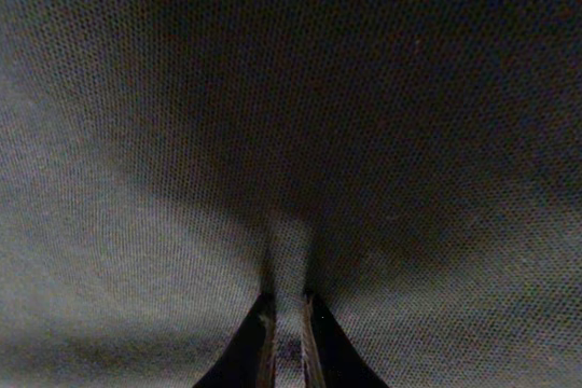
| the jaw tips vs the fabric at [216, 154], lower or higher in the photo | lower |
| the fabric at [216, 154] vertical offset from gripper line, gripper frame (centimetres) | up: 5 |
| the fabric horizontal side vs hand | left |
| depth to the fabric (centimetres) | 7 |
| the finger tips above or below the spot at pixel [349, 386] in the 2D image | above |
